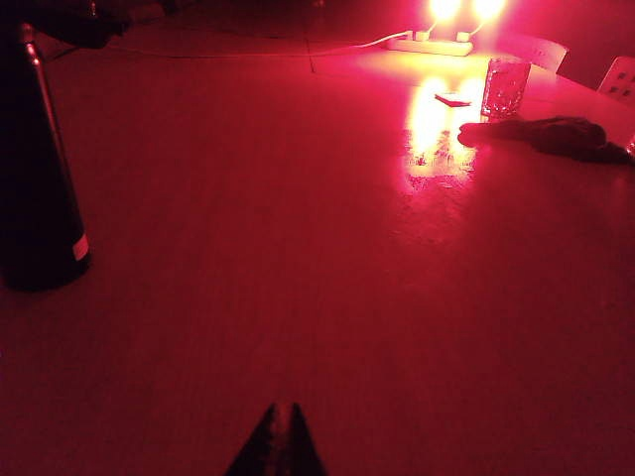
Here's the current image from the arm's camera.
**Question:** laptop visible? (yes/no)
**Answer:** No

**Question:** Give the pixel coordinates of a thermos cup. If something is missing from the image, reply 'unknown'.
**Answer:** x=40, y=189

